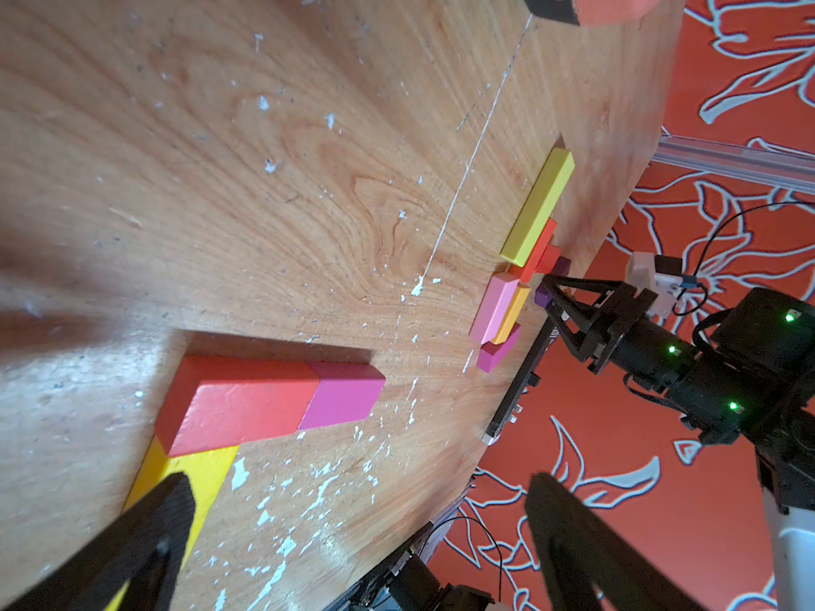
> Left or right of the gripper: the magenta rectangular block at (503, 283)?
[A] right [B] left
[A] right
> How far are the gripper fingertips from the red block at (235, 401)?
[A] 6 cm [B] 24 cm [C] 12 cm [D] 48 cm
[A] 6 cm
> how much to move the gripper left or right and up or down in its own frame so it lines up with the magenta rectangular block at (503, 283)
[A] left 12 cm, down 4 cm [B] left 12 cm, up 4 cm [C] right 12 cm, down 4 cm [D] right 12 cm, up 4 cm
[C] right 12 cm, down 4 cm
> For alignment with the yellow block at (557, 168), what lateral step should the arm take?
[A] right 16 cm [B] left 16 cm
[A] right 16 cm
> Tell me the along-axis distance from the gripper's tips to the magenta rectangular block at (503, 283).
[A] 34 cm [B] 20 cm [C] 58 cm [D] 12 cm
[B] 20 cm
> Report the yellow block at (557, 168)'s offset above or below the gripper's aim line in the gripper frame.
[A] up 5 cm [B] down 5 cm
[A] up 5 cm
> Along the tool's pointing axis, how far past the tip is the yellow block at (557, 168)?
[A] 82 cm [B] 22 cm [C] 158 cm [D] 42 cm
[B] 22 cm
